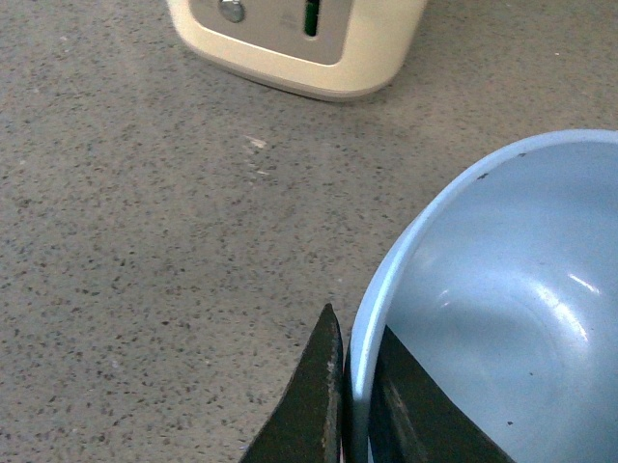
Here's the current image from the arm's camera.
* **depth reading for the point at (598, 103):** 27.2 cm.
* **depth order the point at (127, 16) vs the point at (240, 225) - farther:** The point at (127, 16).
* **the point at (269, 105) distance from viewpoint:** 24.5 cm.
* **the point at (80, 252) z distance from camera:** 20.0 cm.
